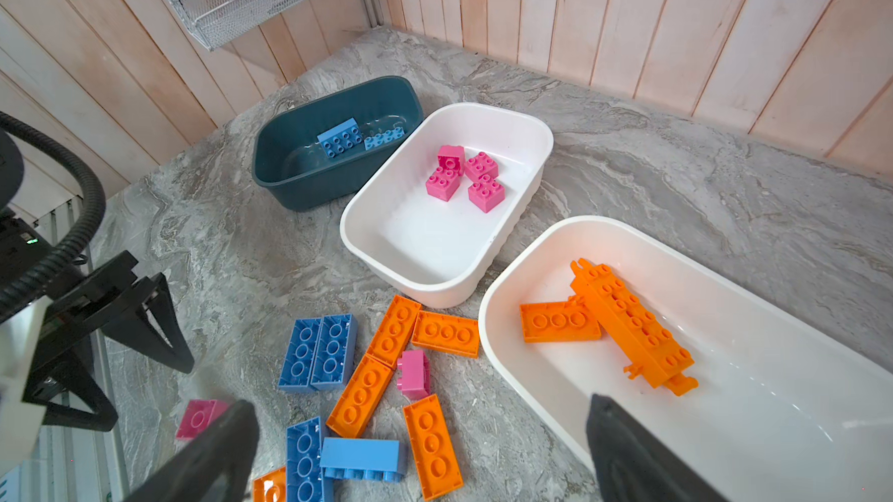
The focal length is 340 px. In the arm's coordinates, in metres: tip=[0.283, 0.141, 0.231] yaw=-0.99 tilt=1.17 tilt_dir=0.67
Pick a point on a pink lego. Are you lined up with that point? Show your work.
Pink lego: pixel (413, 363)
Going straight down, the gripper lands at: (475, 485)
Offset right in the image ≈ -0.042 m
Offset up in the image ≈ 0.080 m
Image right, in the arm's axes = (cos(yaw), sin(yaw)) = (cos(-0.99), sin(-0.99)) = (0.549, -0.836)
Image up, in the arm's axes = (-sin(yaw), cos(yaw)) = (0.836, 0.549)
Move = offset right × image right + offset up × image up = -0.042 × (0.549, -0.836) + 0.080 × (0.836, 0.549) = (0.044, 0.079) m
Target = tip + move = (0.283, 0.141) + (0.044, 0.079) = (0.327, 0.220) m
Length of the move = √(0.044² + 0.079²) = 0.090 m
Lined up (within 0.02 m)? 0.090 ≥ 0.02, so no
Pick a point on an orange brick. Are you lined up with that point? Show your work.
Orange brick: pixel (443, 332)
Going straight down, the gripper lands at: (475, 485)
Offset right in the image ≈ -0.017 m
Offset up in the image ≈ 0.113 m
Image right, in the arm's axes = (cos(yaw), sin(yaw)) = (cos(-0.99), sin(-0.99)) = (0.549, -0.836)
Image up, in the arm's axes = (-sin(yaw), cos(yaw)) = (0.836, 0.549)
Move = offset right × image right + offset up × image up = -0.017 × (0.549, -0.836) + 0.113 × (0.836, 0.549) = (0.085, 0.076) m
Target = tip + move = (0.283, 0.141) + (0.085, 0.076) = (0.368, 0.217) m
Length of the move = √(0.085² + 0.076²) = 0.114 m
Lined up (within 0.02 m)? 0.114 ≥ 0.02, so no
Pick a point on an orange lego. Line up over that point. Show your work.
Orange lego: pixel (440, 475)
Going straight down, the gripper lands at: (475, 485)
Offset right in the image ≈ -0.026 m
Offset up in the image ≈ 0.006 m
Image right, in the arm's axes = (cos(yaw), sin(yaw)) = (cos(-0.99), sin(-0.99)) = (0.549, -0.836)
Image up, in the arm's axes = (-sin(yaw), cos(yaw)) = (0.836, 0.549)
Move = offset right × image right + offset up × image up = -0.026 × (0.549, -0.836) + 0.006 × (0.836, 0.549) = (-0.009, 0.025) m
Target = tip + move = (0.283, 0.141) + (-0.009, 0.025) = (0.274, 0.166) m
Length of the move = √((-0.009)² + 0.025²) = 0.027 m
Lined up before moving (within 0.02 m)? 0.027 ≥ 0.02, so no
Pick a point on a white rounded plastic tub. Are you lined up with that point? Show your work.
White rounded plastic tub: pixel (427, 241)
Going straight down, the gripper lands at: (475, 485)
Offset right in the image ≈ -0.031 m
Offset up in the image ≈ 0.222 m
Image right, in the arm's axes = (cos(yaw), sin(yaw)) = (cos(-0.99), sin(-0.99)) = (0.549, -0.836)
Image up, in the arm's axes = (-sin(yaw), cos(yaw)) = (0.836, 0.549)
Move = offset right × image right + offset up × image up = -0.031 × (0.549, -0.836) + 0.222 × (0.836, 0.549) = (0.169, 0.148) m
Target = tip + move = (0.283, 0.141) + (0.169, 0.148) = (0.452, 0.289) m
Length of the move = √(0.169² + 0.148²) = 0.225 m
Lined up (within 0.02 m)? 0.225 ≥ 0.02, so no
